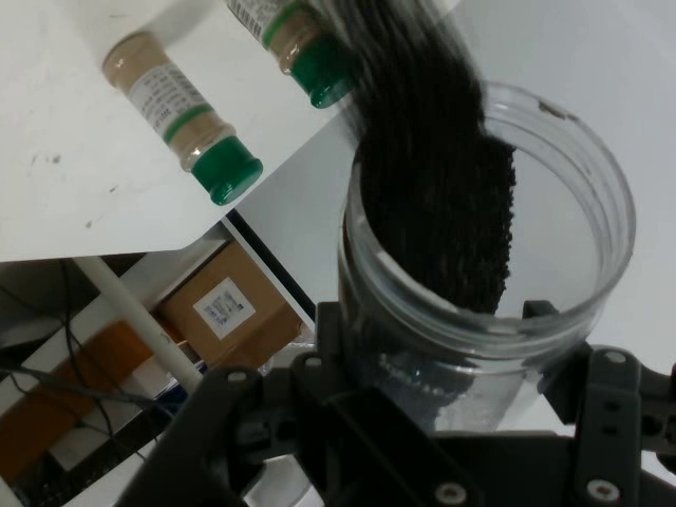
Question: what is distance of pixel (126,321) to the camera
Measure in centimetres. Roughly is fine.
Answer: 120 cm.

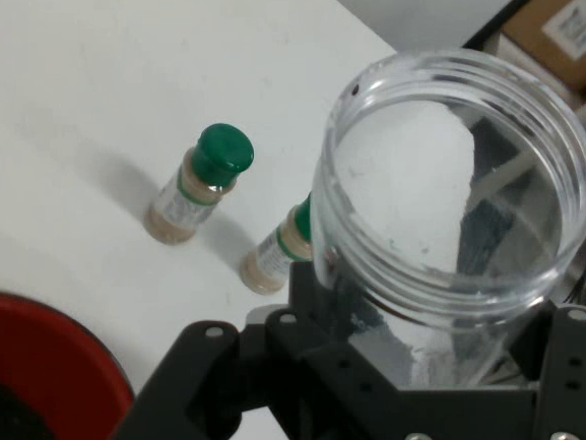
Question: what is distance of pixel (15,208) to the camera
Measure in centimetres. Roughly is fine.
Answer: 40 cm.

